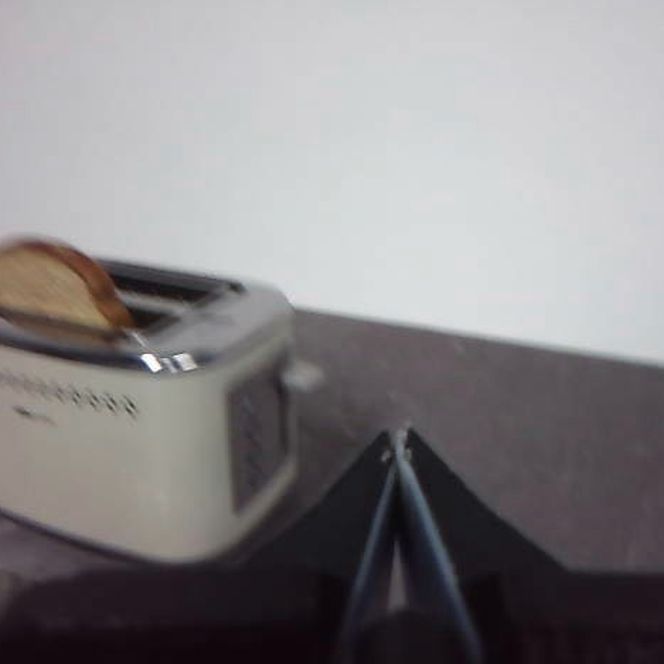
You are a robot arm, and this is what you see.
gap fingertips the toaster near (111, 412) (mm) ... 329
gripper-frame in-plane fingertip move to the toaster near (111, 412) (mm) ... 178 left / 124 down
